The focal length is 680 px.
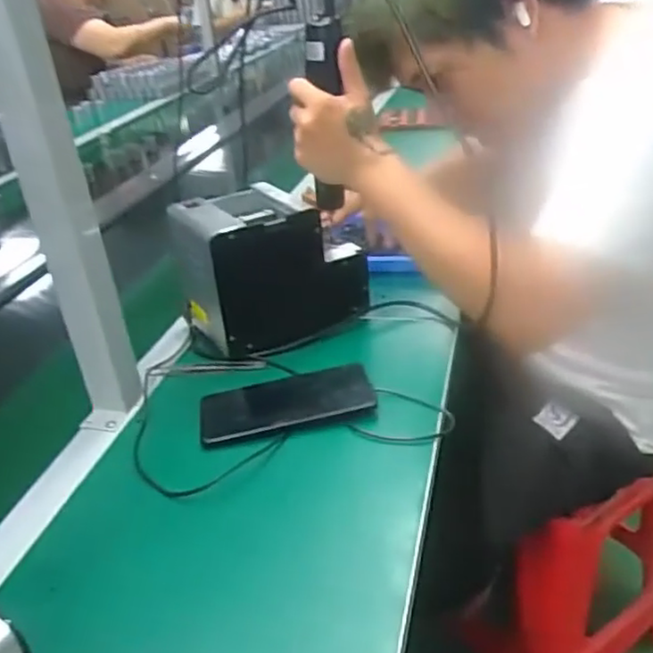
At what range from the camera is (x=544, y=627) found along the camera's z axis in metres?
1.029

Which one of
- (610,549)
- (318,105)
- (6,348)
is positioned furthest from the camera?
(610,549)

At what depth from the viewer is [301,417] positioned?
645 millimetres

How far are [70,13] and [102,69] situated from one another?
0.205 m

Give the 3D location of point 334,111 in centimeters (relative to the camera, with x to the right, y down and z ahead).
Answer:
(0.9, -22.2, 69.9)

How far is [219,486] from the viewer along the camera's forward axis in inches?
23.22

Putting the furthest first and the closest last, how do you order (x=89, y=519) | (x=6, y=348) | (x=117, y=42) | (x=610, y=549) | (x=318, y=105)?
(x=117, y=42), (x=610, y=549), (x=6, y=348), (x=318, y=105), (x=89, y=519)

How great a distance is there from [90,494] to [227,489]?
0.115 m

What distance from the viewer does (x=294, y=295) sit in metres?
0.742

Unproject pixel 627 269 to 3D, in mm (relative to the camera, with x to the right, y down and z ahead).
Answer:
(375, -71, 847)

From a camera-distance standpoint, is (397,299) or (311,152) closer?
(311,152)

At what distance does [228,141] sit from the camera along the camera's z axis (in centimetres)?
260.7

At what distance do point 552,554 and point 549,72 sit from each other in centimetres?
65.9

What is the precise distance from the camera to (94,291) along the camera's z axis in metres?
0.617

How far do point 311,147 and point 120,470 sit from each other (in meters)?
0.371

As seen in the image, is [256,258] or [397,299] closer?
[256,258]

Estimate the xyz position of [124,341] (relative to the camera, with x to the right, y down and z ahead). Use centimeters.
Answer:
(-19.8, 1.4, 66.6)

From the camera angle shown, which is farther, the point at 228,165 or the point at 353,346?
the point at 228,165

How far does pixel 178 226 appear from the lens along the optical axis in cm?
73.3

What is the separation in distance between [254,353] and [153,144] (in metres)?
1.112

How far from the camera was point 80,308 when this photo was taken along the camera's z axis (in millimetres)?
617

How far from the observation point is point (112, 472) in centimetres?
60.2

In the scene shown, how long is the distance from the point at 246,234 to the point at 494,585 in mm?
790
